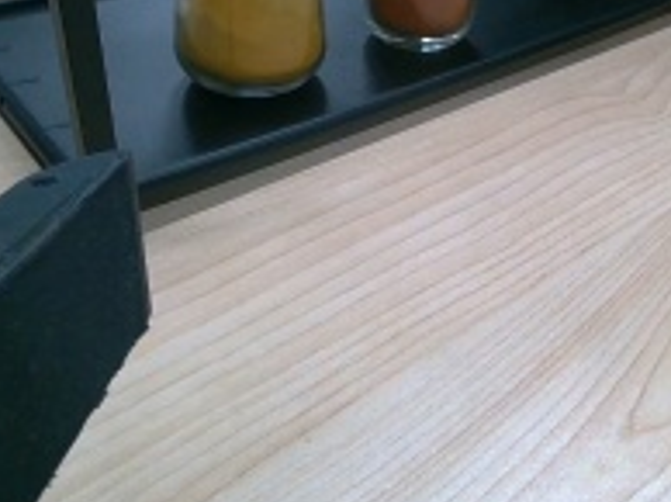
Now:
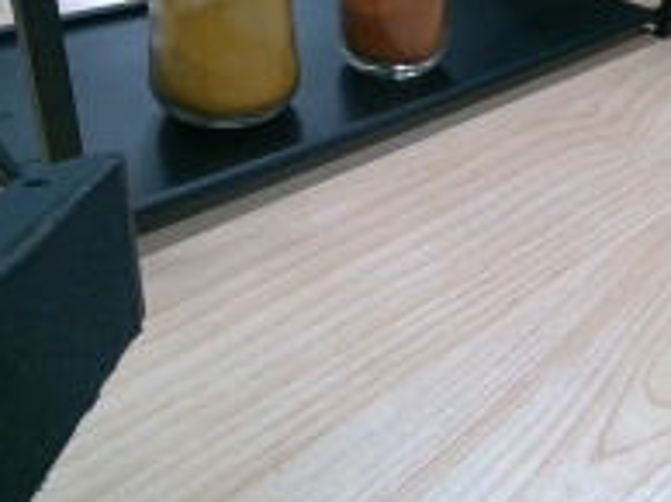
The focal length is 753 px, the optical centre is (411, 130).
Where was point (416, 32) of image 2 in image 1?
[443, 4]
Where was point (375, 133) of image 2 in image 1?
[401, 105]
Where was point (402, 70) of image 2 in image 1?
[429, 43]
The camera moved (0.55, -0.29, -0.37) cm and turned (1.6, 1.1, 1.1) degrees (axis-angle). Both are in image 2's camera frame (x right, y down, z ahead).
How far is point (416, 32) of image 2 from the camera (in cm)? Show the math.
Same point in image 1: (443, 4)
Lens distortion: small
With the camera's turn undone = (443, 4) rotated by (-1.6, -1.1, -1.1) degrees = (426, 25)
Shift in x = 426 - 416 = 10 px
Pixels from centre = 426 - 411 = 15 px
Depth = (focal length * move right - pixels from centre * move ahead) / shift = (753 * 0.55 - 15 * (-0.37)) / 10 = (414.15 - (-5.55)) / 10 = 419.7 / 10 = 42.0 cm
